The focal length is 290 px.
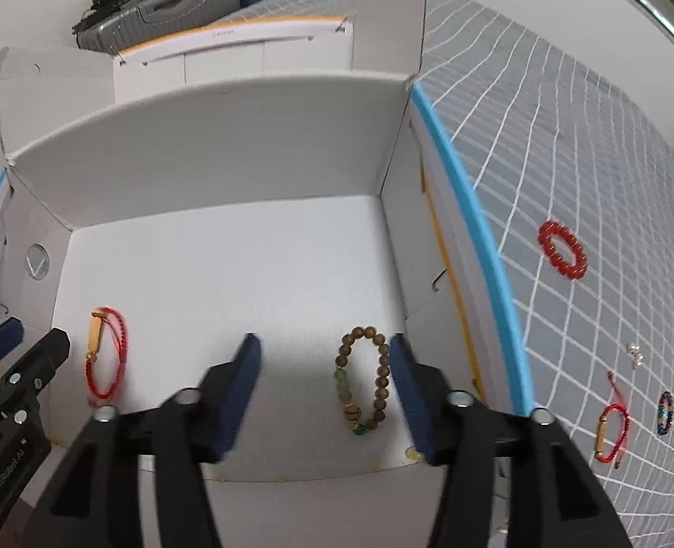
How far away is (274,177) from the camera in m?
0.218

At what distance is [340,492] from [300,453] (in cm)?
4.1

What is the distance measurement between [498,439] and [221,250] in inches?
8.63

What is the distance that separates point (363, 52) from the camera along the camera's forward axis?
26.2cm

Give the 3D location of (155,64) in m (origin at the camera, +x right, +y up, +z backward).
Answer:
(-0.245, 0.284, -0.265)

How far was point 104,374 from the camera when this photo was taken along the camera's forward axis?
0.562 ft

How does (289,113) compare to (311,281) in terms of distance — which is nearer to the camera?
(289,113)

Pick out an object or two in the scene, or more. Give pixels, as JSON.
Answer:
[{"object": "brown wooden bead bracelet", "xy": [363, 379]}, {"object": "red bead bracelet", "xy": [563, 258]}, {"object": "grey checked bedspread", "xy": [582, 158]}, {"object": "red cord bracelet", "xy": [105, 353]}, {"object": "multicoloured bead bracelet", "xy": [665, 413]}]

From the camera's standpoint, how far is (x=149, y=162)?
175 mm

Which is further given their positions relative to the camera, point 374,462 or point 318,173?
point 318,173

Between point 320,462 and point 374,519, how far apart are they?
0.200 feet

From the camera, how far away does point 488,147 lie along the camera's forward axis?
12.49 inches

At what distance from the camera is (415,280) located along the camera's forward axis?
0.188 meters

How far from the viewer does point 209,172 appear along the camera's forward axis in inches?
7.84

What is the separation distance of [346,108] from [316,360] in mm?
168

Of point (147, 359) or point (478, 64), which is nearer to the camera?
point (147, 359)

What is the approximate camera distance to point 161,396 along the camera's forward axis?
0.174 metres

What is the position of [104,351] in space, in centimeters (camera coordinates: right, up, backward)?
(-18.9, -6.4, -17.9)
